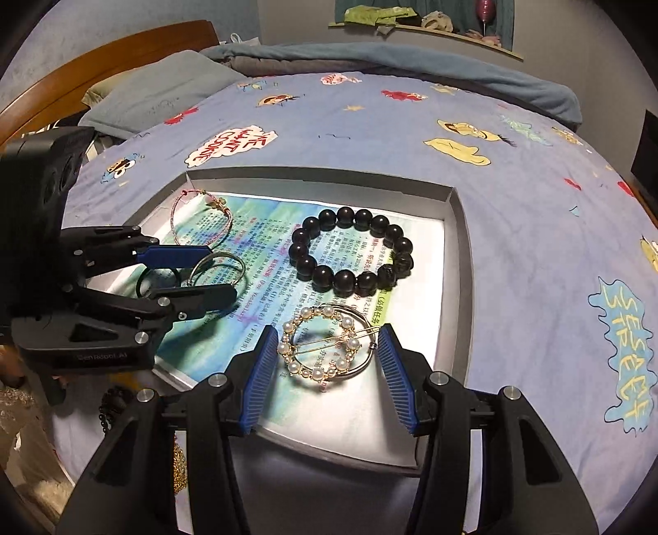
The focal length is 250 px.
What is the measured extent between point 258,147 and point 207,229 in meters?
0.193

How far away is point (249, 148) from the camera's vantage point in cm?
34.8

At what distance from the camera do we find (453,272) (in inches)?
5.67

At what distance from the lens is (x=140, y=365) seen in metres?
0.087

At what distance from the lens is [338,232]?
0.651ft

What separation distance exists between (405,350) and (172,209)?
262 mm

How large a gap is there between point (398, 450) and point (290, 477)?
0.053 metres

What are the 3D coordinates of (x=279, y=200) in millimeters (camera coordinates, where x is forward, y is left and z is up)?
(239, 44, 68)

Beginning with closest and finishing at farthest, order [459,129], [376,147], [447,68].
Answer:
[376,147], [459,129], [447,68]

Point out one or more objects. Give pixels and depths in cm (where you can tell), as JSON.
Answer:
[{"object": "pearl clip", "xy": [318, 345], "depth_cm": 13.6}, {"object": "ring", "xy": [362, 324]}]

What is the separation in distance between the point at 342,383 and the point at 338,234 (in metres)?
0.114

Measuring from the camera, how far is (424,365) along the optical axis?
8.2 centimetres

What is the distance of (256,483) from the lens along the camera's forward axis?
8.9 cm

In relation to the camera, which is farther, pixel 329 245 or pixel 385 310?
pixel 329 245

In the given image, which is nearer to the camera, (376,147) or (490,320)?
(490,320)

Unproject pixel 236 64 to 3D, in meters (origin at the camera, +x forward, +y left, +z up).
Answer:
(0.883, 0.438, 1.014)

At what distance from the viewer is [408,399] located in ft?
0.224

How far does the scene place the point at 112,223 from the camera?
27.4cm
